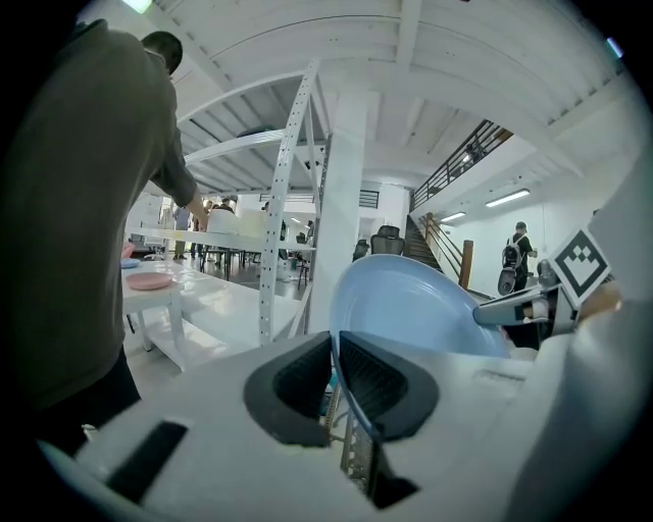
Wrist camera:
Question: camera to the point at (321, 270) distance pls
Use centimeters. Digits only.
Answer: 91.4

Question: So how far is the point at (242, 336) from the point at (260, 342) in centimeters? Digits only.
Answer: 12.6

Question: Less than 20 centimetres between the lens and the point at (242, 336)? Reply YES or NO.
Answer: NO.

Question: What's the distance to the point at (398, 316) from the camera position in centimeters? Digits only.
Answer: 16.6

